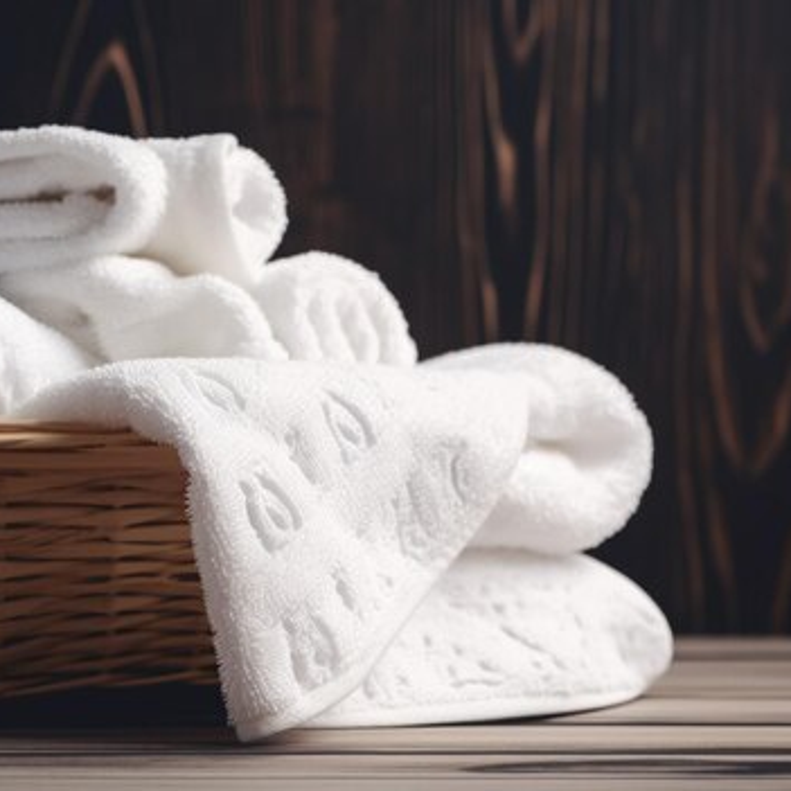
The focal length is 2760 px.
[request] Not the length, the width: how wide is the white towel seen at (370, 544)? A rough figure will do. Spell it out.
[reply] Thirty-six centimetres.
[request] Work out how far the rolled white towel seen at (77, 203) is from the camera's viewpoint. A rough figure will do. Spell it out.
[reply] One hundred sixty-three centimetres.
